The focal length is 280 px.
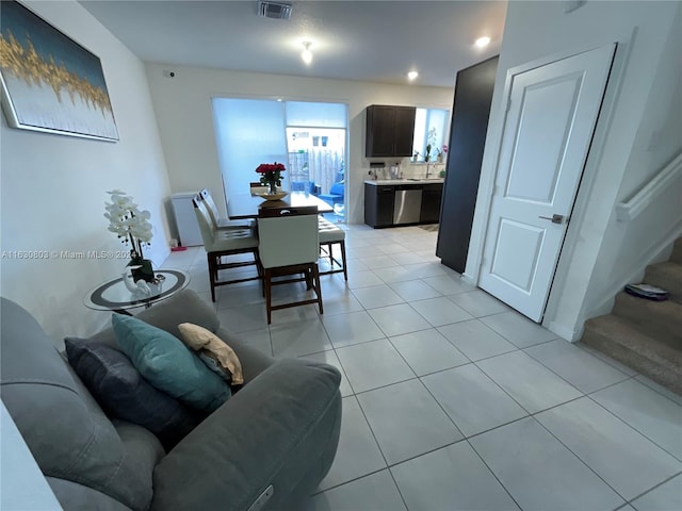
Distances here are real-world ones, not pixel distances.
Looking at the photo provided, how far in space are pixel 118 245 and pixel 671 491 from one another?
3833 millimetres

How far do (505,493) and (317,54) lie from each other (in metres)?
4.29

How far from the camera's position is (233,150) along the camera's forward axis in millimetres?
4566

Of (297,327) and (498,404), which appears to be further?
(297,327)

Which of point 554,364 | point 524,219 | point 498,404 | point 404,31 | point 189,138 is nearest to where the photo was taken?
point 498,404

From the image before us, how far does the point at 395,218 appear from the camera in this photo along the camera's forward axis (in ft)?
17.2

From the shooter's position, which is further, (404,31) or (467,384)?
(404,31)

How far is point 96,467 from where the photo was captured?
1.77 ft

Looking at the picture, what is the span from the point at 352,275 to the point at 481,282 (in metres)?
1.37

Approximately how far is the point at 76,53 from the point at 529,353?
13.4ft

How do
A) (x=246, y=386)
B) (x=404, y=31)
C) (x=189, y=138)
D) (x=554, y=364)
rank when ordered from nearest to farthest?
1. (x=246, y=386)
2. (x=554, y=364)
3. (x=404, y=31)
4. (x=189, y=138)

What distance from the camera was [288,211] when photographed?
7.20 feet

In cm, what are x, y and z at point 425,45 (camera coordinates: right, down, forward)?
(96, -239, 317)

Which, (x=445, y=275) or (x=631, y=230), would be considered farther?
(x=445, y=275)

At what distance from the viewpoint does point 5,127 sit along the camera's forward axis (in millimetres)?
1507

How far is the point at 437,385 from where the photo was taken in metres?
1.72

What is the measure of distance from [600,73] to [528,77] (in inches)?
20.9

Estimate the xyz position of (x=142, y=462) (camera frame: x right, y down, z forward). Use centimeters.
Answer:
(-47, 49, 66)

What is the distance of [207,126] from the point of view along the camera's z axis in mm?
4215

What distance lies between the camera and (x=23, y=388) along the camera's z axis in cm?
52

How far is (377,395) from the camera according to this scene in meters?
1.66

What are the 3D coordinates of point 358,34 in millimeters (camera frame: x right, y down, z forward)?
(182, -2288, 2895)

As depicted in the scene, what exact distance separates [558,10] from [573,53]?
1.12 ft
